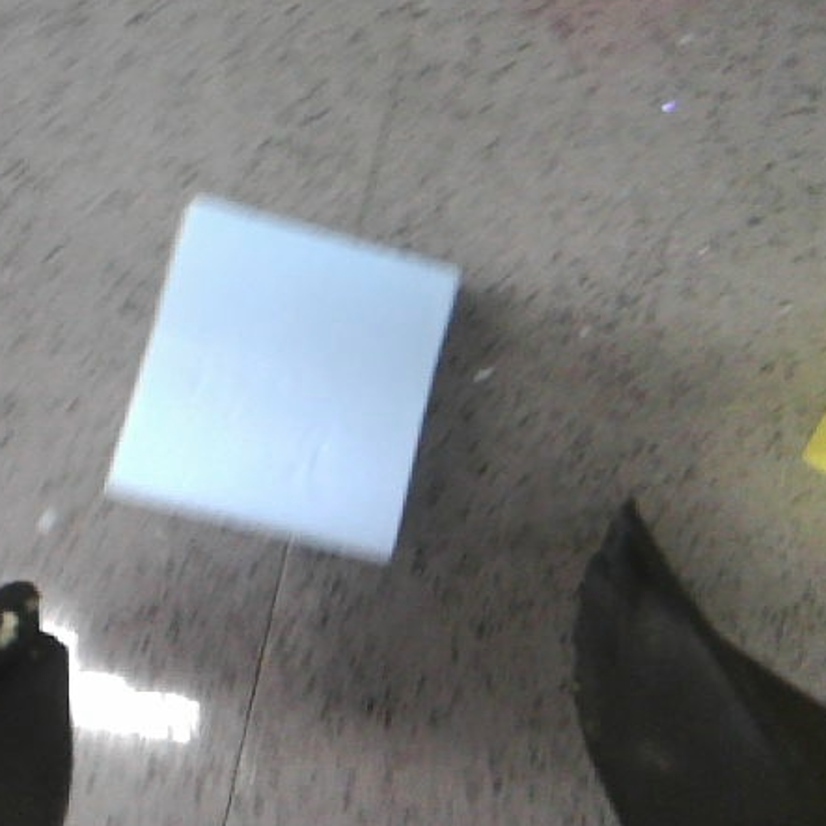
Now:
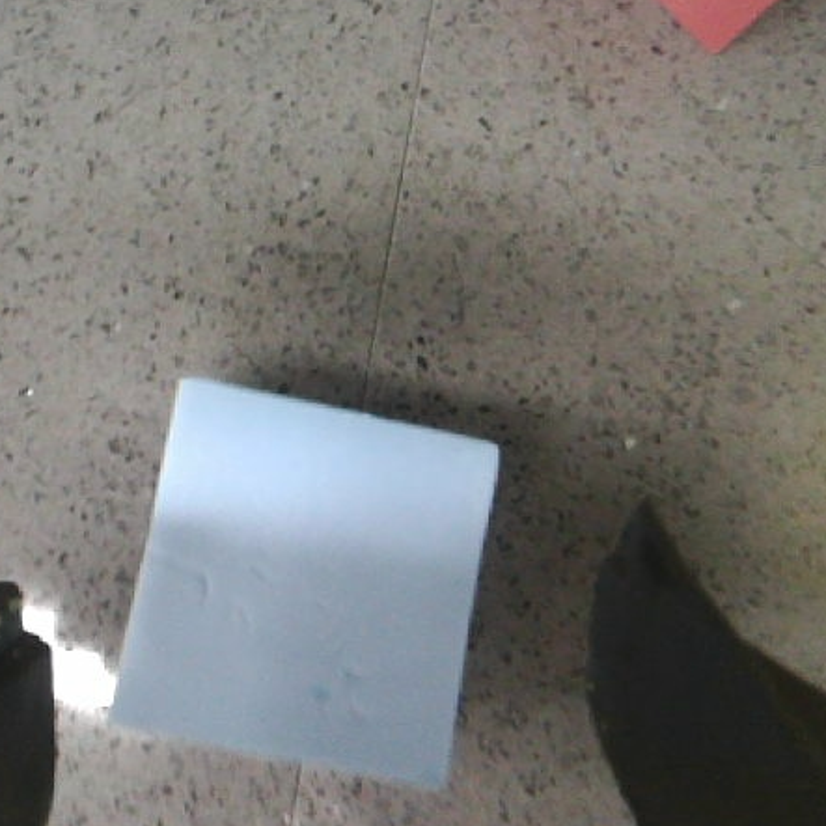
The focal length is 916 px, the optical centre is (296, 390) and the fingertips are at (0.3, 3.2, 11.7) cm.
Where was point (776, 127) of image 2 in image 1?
[731, 62]
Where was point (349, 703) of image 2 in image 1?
[315, 473]
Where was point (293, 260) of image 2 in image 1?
[294, 154]
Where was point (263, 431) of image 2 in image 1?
[257, 255]
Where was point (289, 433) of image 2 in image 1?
[279, 258]
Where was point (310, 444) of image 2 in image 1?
[296, 268]
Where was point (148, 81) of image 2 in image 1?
out of view
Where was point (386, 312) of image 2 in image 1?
[373, 205]
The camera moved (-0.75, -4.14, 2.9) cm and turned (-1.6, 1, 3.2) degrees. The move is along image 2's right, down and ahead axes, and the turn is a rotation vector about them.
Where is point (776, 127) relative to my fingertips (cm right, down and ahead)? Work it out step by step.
Same point in image 1: (731, 62)
Lens distortion: small
Corrected for the turn = (731, 62) rotated by (1.6, -1, -3.2) degrees = (696, 12)
Shift in y = 12 - 127 = -115 px
Pixels from centre = 12 - 390 = -378 px
Depth = (focal length * move down - pixels from centre * move ahead) / shift = (916 * (-4.14) - (-378) * 2.9) / (-115) = (-3792.24 - (-1096.2)) / (-115) = -2696.04 / (-115) = 23.4 cm
Right of the camera ~ 12.1 cm
Down from the camera ~ -6.6 cm
From the fingertips = (right, down, depth) - fingertips = (12.1, -6.6, 23.4) - (0.3, 3.2, 11.7) = (11.8, -9.8, 11.7) cm
Between the fingers? no
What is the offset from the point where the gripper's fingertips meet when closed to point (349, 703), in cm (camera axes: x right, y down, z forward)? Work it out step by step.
Same point in image 1: (315, 473)
Lens distortion: small
Corrected for the turn = (315, 473) rotated by (1.6, -1, -3.2) degrees = (303, 447)
Shift in y = 447 - 703 = -256 px
Pixels from centre = 447 - 390 = 57 px
Depth = (focal length * move down - pixels from centre * move ahead) / shift = (916 * (-4.14) - 57 * 2.9) / (-256) = (-3792.24 - 165.3) / (-256) = -3957.54 / (-256) = 15.5 cm
Right of the camera = (x - centre x) * depth / focal length = (349 - 296) * 15.5 / 916 = 0.9 cm
Down from the camera = (y - centre y) * depth / focal length = (703 - 390) * 15.5 / 916 = 5.3 cm
From the fingertips = (right, down, depth) - fingertips = (0.9, 5.3, 15.5) - (0.3, 3.2, 11.7) = (0.6, 2.1, 3.8) cm
Between the fingers? no
